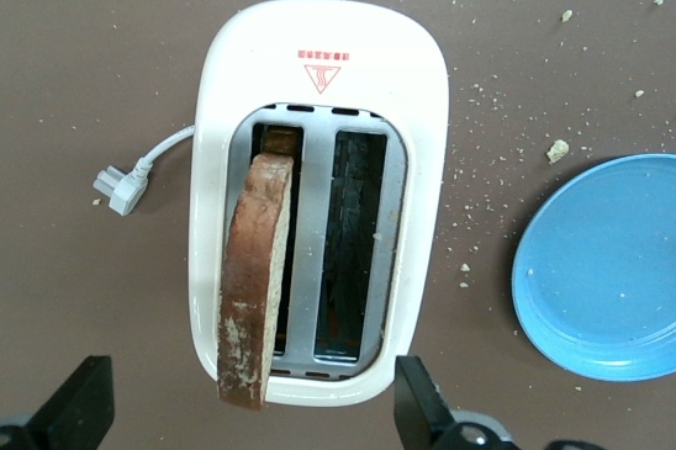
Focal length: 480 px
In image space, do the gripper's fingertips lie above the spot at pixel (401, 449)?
Yes.
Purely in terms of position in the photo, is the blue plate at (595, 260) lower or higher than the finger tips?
Higher.
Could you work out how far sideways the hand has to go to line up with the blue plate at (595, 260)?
27.6 cm right.
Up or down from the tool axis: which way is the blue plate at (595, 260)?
Down.
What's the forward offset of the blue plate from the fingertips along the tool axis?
24.2 cm.
